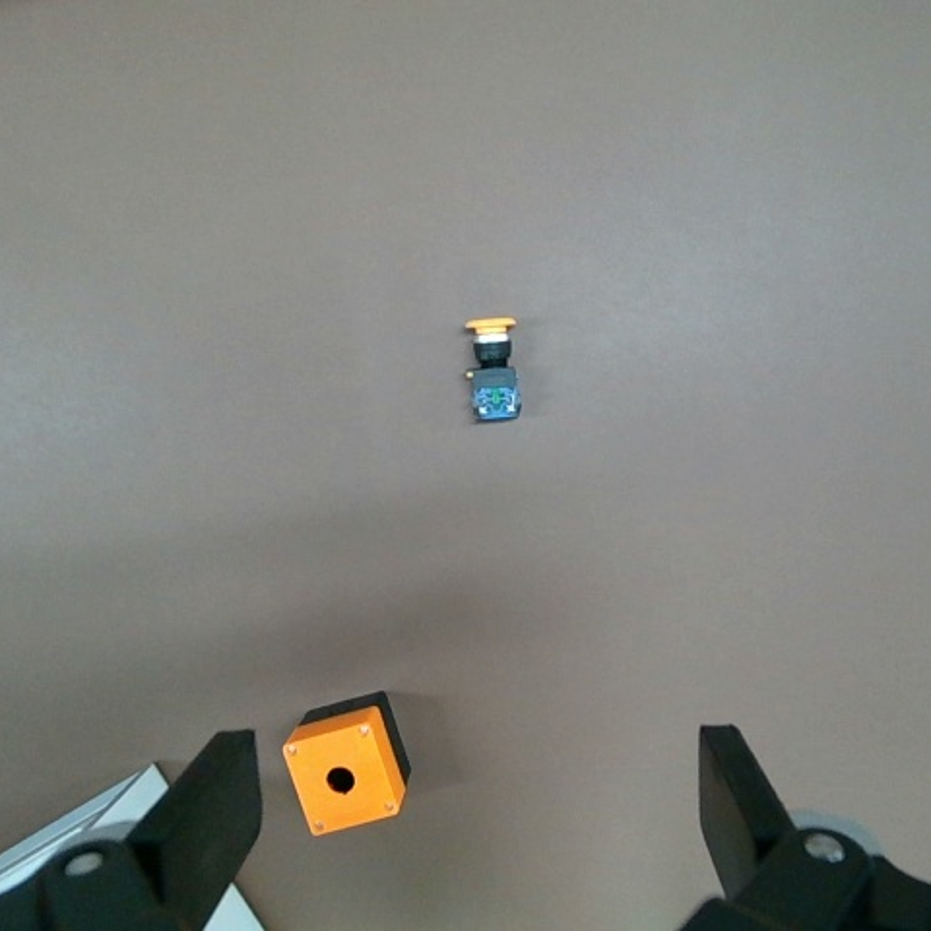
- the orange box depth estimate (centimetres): 57.2
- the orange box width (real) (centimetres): 8.7
